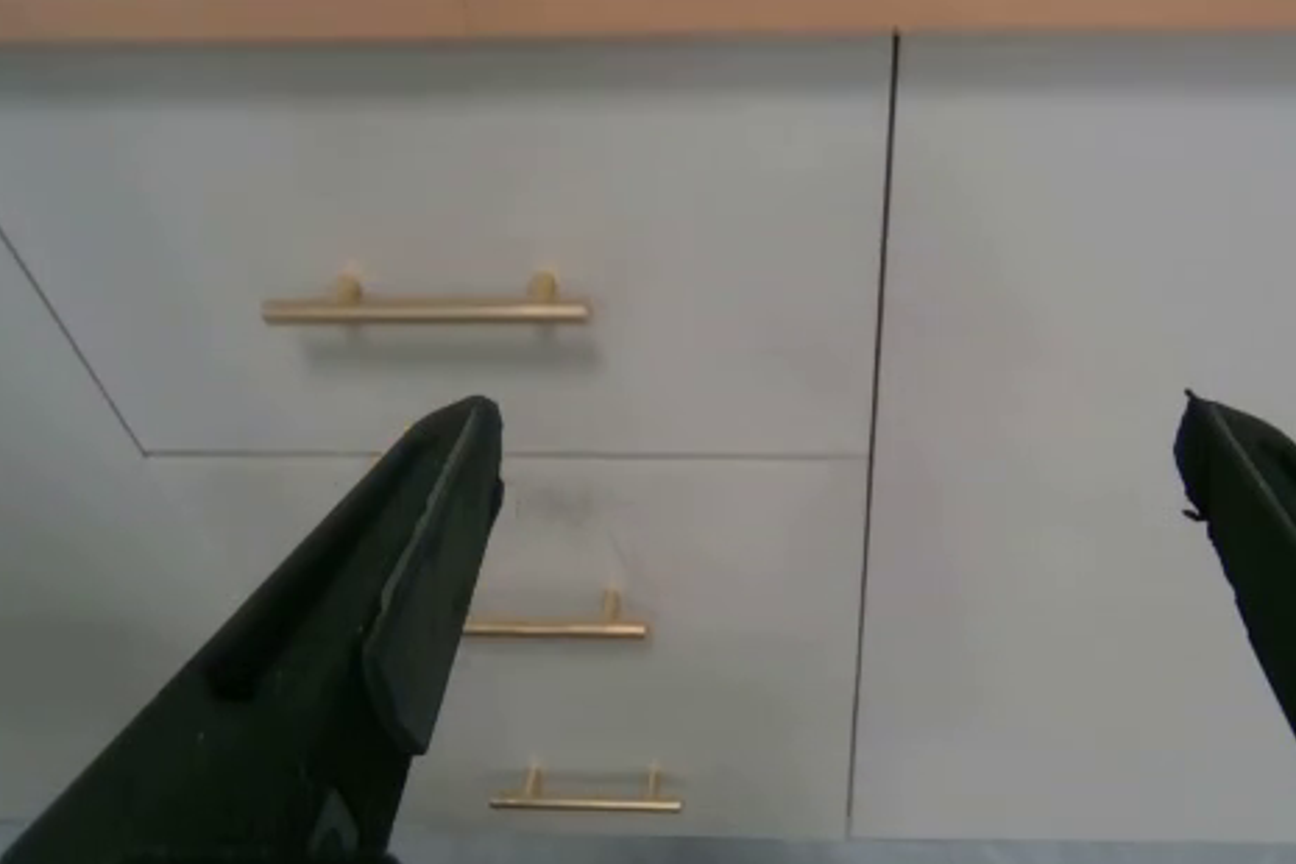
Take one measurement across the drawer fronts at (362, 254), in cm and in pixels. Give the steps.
True size ~ 37.6 cm
Endpoints: (26, 260), (871, 247)
Size in pixels = sqrt((871 - 26)**2 + (260 - 247)**2) = 845 px
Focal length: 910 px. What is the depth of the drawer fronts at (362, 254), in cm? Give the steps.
Depth = focal length * true size / size in pixels = 910 * 37.6 / 845 = 40.5 cm
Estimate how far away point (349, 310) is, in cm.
38.6
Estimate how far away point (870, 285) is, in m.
0.400
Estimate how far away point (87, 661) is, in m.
0.629
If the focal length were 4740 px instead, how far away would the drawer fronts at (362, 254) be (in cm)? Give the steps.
Depth = focal length * true size / size in pixels = 4740 * 37.6 / 845 = 210.9 cm
